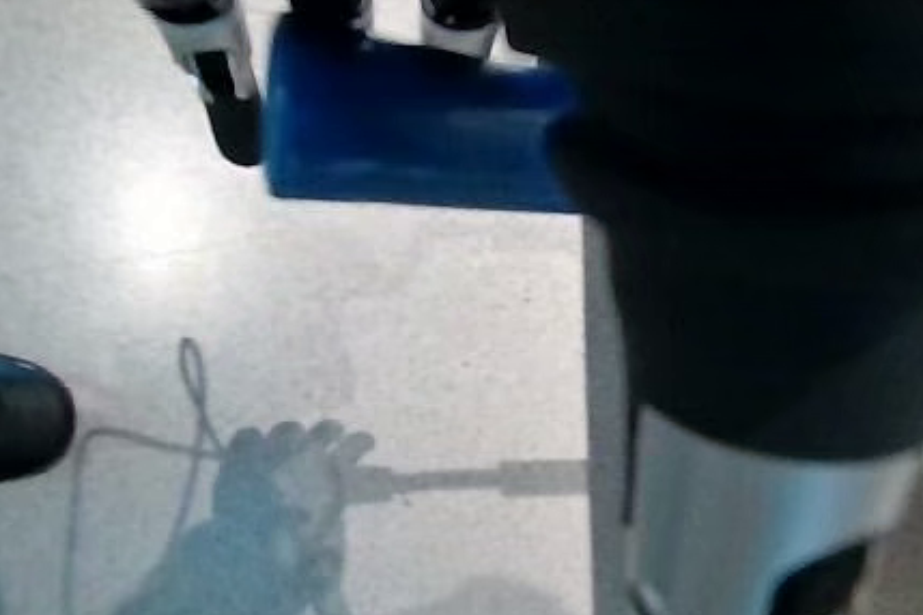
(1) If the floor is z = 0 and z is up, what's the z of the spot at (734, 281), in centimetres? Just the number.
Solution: 36.6
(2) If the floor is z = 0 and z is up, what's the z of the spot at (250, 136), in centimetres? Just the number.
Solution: 25.1
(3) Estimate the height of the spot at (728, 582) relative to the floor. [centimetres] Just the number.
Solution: 35.1
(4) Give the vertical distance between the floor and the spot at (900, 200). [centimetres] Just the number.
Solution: 37.6
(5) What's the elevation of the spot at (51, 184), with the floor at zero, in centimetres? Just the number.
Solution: 0.0
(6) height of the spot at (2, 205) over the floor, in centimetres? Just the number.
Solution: 0.0
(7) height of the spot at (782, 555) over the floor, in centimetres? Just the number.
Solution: 35.6
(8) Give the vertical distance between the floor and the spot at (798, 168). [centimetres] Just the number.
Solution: 37.3
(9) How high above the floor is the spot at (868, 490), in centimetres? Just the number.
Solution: 36.3
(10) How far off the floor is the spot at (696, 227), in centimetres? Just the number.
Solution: 36.6
